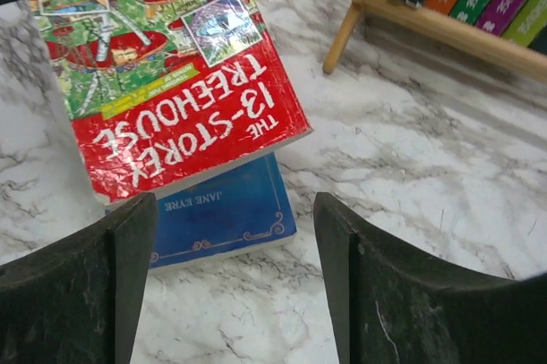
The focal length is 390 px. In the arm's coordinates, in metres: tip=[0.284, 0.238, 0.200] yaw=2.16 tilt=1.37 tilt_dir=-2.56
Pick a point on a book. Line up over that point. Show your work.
Book: pixel (183, 106)
Spot straight below the gripper: (231, 285)
Gap right in the image ~ -0.029 m
Gap up in the image ~ 0.075 m
Image right, in the arm's axes = (cos(yaw), sin(yaw)) = (cos(2.16), sin(2.16)) = (-0.556, 0.831)
Image up, in the arm's axes = (-sin(yaw), cos(yaw)) = (-0.831, -0.556)
Move = gap right * image right + gap up * image up = -0.029 * (-0.556, 0.831) + 0.075 * (-0.831, -0.556) = (-0.046, -0.066) m
Target = tip + move = (0.284, 0.238) + (-0.046, -0.066) = (0.238, 0.172) m
Length of the move = sqrt((-0.046)**2 + (-0.066)**2) = 0.080 m
Lined up already (within 0.02 m)? 0.080 >= 0.02, so no
